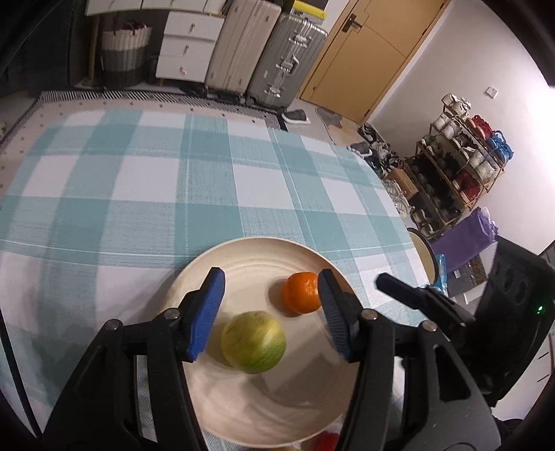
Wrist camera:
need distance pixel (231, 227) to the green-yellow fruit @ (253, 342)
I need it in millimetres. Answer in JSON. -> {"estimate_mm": 137}
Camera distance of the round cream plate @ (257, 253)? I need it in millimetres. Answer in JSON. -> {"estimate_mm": 199}
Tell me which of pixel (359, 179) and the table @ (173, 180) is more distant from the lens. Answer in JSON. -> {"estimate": "pixel (359, 179)"}
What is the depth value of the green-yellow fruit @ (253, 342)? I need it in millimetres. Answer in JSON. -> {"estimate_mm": 108}
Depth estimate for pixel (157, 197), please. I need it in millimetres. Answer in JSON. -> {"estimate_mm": 207}
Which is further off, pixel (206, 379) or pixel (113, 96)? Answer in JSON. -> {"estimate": "pixel (113, 96)"}
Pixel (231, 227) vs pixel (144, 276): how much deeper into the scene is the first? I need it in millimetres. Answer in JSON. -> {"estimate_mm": 67}
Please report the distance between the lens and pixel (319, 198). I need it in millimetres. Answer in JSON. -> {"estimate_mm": 313}
